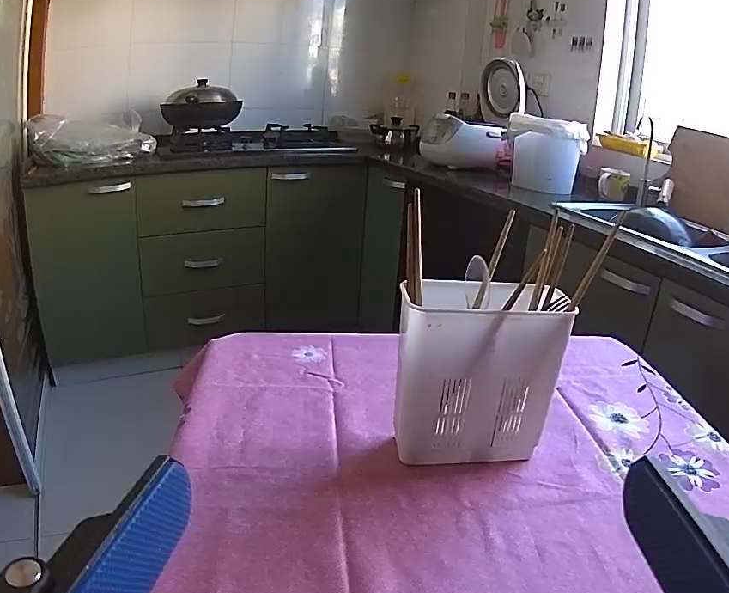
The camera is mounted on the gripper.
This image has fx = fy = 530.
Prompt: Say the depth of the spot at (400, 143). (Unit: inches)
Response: 86.1 inches.

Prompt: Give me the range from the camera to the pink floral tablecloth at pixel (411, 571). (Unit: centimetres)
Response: 34.6 centimetres.

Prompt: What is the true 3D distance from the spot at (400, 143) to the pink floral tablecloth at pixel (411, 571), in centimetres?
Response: 203.0 centimetres.

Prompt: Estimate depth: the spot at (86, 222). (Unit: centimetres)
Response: 158.7 centimetres.

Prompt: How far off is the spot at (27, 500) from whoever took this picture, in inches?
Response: 46.9 inches.

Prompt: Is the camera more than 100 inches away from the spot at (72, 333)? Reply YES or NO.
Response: NO.

